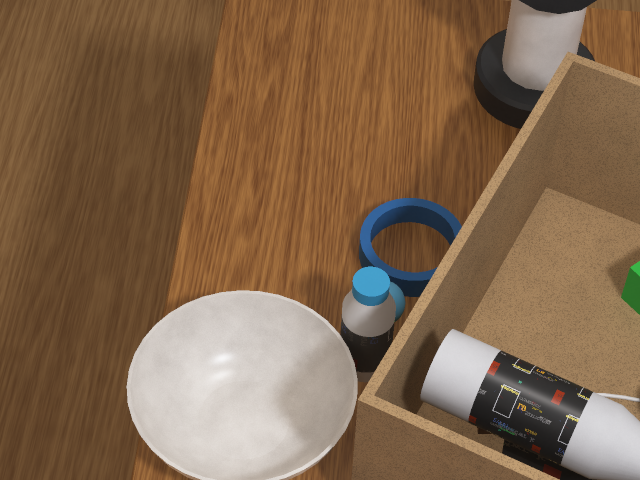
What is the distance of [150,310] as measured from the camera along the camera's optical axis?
2221 millimetres

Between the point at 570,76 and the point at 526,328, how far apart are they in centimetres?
22.2

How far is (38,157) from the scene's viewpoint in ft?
7.860

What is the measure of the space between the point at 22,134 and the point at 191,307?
1214 mm

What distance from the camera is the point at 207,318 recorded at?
1.299 m

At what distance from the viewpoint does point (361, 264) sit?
1386 mm

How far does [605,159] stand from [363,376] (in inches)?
11.78

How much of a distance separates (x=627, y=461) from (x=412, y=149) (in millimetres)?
459

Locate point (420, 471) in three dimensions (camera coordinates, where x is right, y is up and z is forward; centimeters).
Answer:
(7.4, -17.0, 113.2)

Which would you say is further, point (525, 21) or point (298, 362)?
point (525, 21)

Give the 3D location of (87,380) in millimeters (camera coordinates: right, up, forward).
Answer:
(-324, -196, 2145)

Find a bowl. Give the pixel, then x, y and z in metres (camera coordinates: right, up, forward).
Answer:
[242, 387], at (-0.065, -0.125, 1.301)

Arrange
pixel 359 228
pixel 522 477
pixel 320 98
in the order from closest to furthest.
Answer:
pixel 522 477 → pixel 359 228 → pixel 320 98

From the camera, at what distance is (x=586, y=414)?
1119 mm

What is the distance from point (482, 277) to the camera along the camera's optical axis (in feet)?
4.341

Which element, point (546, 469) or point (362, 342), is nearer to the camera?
point (546, 469)

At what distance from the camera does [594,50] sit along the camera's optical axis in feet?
5.136

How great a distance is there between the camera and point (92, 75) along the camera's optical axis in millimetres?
2507
